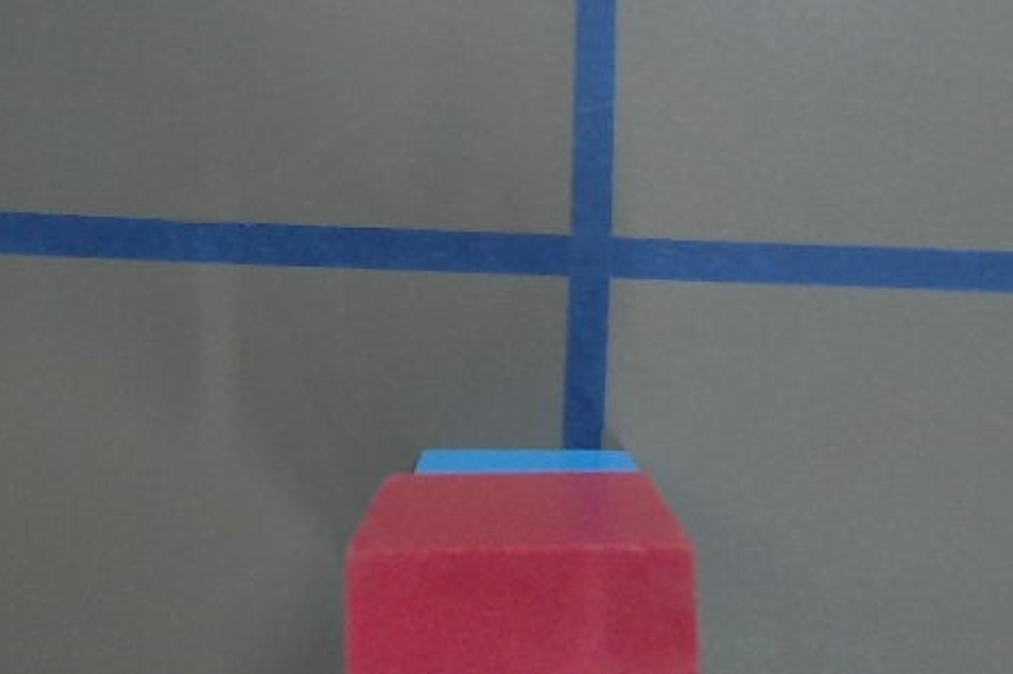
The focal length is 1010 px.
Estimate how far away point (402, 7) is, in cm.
24.5
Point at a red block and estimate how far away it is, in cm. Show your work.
Location: (519, 599)
Endpoints: (348, 598), (693, 598)
Apparent span = 693 − 348 = 345 px
Actual span ≈ 5.0 cm
Depth = focal length × actual span ÷ apparent span = 1010 × 5.0 ÷ 345 = 14.6 cm
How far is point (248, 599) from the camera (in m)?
0.239
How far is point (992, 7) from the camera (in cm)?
25.1
